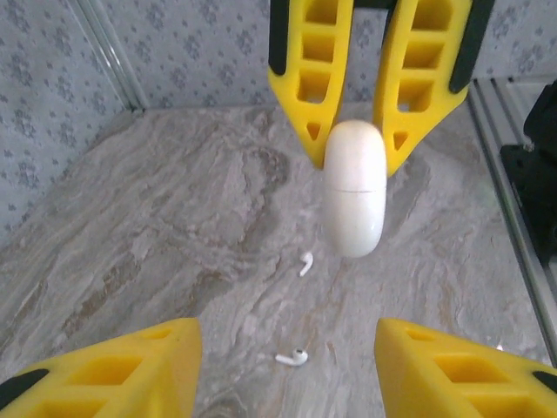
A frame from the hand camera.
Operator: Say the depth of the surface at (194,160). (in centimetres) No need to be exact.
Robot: 59
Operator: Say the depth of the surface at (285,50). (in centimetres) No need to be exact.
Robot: 11
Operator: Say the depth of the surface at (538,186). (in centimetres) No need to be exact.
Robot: 41
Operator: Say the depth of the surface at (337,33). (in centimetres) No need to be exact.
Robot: 11
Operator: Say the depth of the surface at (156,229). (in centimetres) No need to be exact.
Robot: 49
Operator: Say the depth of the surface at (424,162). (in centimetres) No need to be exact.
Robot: 51
